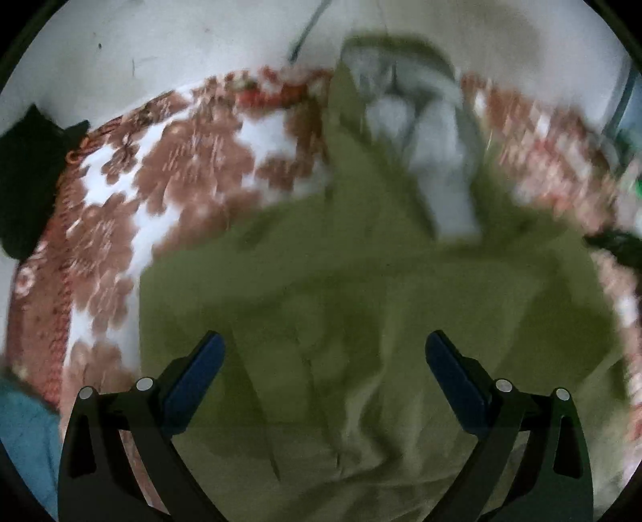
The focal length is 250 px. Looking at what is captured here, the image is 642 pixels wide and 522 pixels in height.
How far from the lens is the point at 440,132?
295 millimetres

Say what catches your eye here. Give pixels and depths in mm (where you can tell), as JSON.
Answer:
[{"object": "pale wall", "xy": [161, 40]}, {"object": "olive green hooded garment", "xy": [361, 289]}, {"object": "floral blanket", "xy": [177, 169], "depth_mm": 300}]

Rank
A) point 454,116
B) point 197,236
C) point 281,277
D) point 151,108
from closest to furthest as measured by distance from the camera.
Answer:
point 281,277 → point 197,236 → point 454,116 → point 151,108

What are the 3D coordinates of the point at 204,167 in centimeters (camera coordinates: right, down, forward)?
(-17.2, -14.1, 30.2)

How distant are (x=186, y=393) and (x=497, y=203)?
339 mm

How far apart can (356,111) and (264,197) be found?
16.4cm

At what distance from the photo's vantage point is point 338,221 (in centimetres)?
22.5

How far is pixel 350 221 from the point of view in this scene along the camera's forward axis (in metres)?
0.225

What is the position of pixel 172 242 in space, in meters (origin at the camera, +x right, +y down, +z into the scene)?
(-0.181, -0.028, 0.251)

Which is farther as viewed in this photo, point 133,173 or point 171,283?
point 133,173

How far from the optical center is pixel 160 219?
266mm

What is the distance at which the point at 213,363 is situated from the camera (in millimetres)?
96

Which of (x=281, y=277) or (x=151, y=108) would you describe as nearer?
(x=281, y=277)

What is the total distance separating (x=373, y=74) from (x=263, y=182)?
25.5 centimetres

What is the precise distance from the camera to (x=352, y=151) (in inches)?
10.07

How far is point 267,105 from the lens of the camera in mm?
342

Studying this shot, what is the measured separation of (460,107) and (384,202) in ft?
0.763

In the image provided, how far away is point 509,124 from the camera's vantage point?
385 millimetres
